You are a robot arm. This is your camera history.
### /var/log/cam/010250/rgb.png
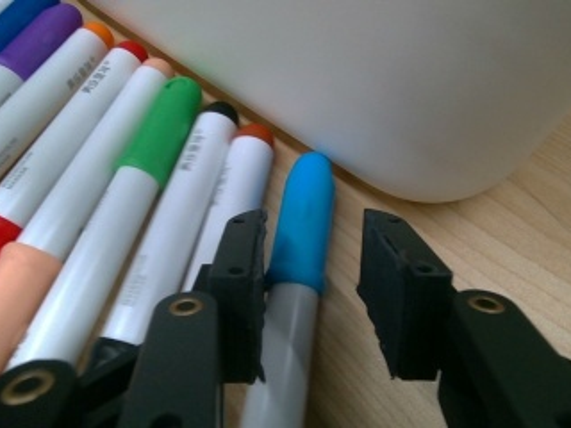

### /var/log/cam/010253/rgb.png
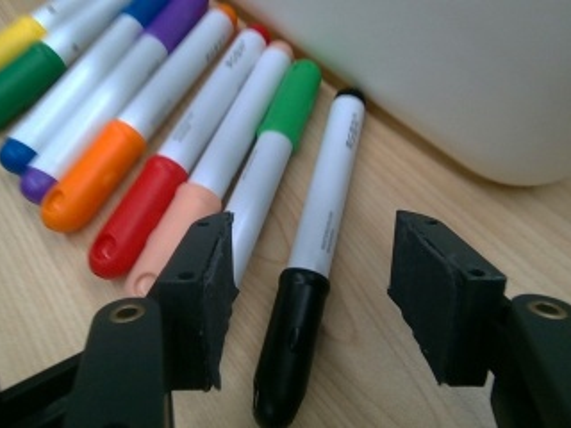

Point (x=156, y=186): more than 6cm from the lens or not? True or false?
true
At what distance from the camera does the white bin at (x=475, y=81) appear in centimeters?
13.1cm
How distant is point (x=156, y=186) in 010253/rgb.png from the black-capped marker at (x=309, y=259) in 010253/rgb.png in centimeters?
6.1cm
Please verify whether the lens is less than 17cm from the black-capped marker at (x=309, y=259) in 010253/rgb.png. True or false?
true
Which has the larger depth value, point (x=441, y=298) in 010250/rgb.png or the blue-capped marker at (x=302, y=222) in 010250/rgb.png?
the blue-capped marker at (x=302, y=222) in 010250/rgb.png
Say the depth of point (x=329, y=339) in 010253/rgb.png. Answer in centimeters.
13.1cm
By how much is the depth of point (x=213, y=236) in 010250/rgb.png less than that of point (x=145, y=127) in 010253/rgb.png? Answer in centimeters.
4.1cm
